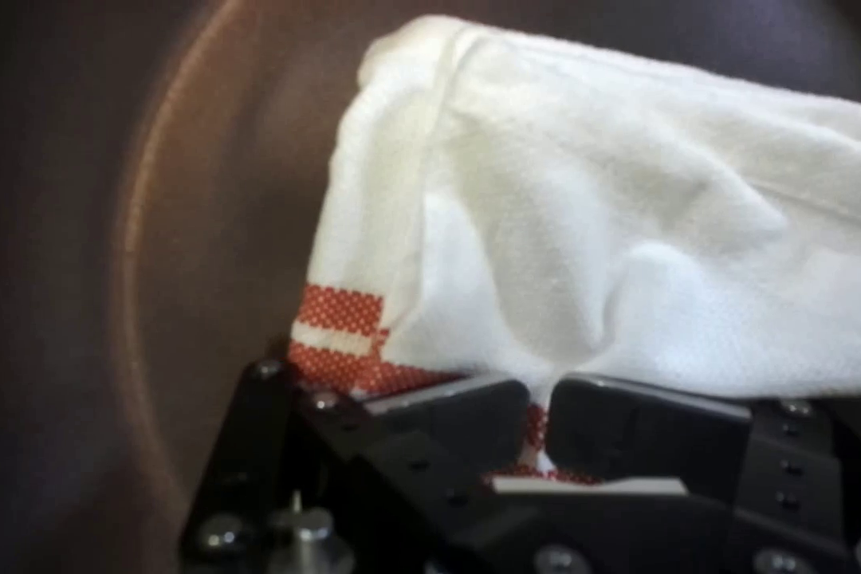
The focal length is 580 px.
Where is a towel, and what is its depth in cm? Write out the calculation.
Position in the image: (607, 198)
Edges: (600, 373), (616, 53)
Span in pixels = sqrt((616 - 600)^2 + (373 - 53)^2) = 320 px
Physical span ≈ 7.1 cm
Distance = focal length * physical span / span in pixels = 580 * 7.1 / 320 = 12.9 cm
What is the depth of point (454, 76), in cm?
13.1
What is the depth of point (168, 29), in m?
0.140
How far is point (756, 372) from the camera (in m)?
0.115
